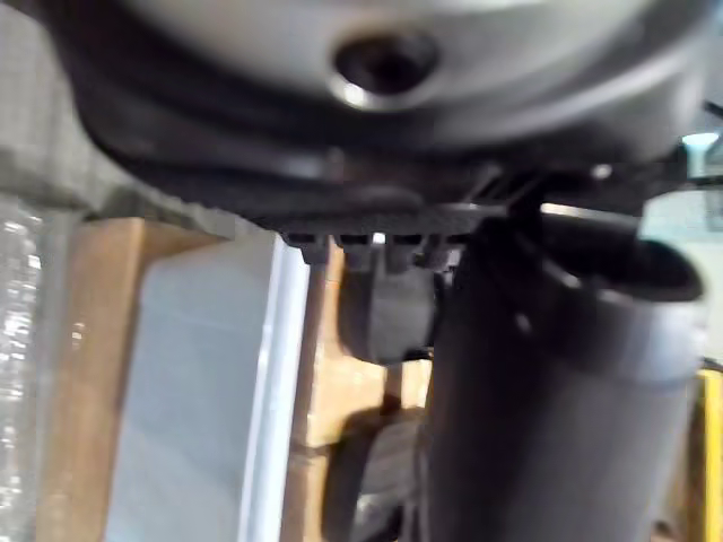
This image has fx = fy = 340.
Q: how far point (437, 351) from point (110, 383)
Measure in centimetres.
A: 56.1 centimetres.
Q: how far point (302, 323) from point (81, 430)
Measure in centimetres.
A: 45.4 centimetres.
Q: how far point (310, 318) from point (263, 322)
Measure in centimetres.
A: 4.5 centimetres.
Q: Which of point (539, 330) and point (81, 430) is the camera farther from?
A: Point (81, 430).
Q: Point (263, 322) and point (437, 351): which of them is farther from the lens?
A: Point (263, 322).
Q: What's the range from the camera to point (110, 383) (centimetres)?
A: 46.4 centimetres.
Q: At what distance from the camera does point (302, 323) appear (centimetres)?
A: 31.6 centimetres.
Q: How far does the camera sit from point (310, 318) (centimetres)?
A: 32.8 centimetres.
